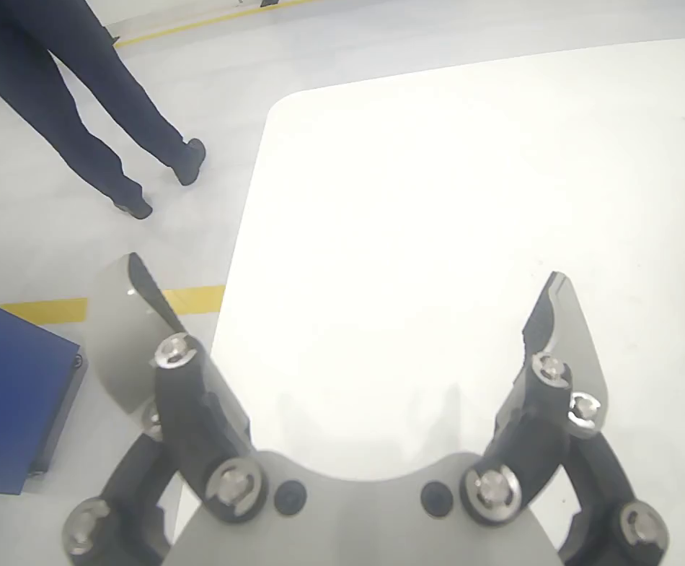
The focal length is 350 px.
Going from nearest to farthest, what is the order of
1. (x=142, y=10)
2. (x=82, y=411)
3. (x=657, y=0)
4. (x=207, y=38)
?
(x=82, y=411) < (x=657, y=0) < (x=207, y=38) < (x=142, y=10)

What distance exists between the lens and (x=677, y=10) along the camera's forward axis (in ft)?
4.75

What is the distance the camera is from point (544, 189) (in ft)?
1.09

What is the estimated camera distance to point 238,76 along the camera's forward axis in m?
2.02

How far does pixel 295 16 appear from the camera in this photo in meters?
2.29

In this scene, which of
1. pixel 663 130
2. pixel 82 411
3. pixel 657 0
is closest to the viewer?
pixel 663 130

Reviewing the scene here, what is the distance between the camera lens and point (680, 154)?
31.5cm

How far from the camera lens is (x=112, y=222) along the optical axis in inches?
62.77

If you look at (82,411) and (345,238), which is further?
(82,411)

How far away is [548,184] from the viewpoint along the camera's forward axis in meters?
0.34

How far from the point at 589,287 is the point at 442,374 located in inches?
5.74

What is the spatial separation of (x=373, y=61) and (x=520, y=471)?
7.001 ft

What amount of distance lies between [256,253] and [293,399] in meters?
0.16

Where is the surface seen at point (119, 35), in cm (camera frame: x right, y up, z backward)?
(-194.2, 212.5, -284.6)

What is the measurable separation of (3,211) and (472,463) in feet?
8.53

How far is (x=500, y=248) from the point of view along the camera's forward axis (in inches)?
12.28

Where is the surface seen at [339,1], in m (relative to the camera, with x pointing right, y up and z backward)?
(-0.033, 2.012, -2.295)

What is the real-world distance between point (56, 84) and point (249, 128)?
802 millimetres

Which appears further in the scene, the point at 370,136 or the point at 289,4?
the point at 289,4

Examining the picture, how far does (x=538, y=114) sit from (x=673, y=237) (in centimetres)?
21.1

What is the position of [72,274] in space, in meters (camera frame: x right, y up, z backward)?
(-1.136, 0.034, -1.487)

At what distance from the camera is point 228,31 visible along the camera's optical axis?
2417 mm

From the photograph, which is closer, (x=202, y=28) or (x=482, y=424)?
(x=482, y=424)
